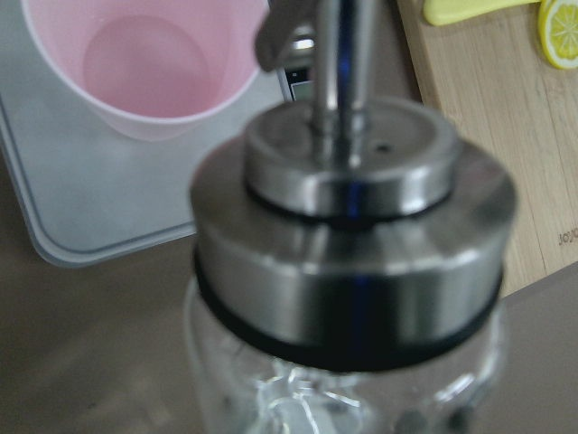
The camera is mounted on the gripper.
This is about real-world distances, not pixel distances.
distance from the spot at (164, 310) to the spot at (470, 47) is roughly 11.3 inches
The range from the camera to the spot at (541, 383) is 14.1 inches.
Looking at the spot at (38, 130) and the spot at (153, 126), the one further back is the spot at (38, 130).
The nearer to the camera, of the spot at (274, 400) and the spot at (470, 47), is the spot at (274, 400).
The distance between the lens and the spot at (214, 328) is 10.2 inches.
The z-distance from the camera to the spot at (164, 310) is 9.9 inches.
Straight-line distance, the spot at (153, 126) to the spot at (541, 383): 15.1 inches.
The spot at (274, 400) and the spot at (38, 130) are 7.0 inches apart.
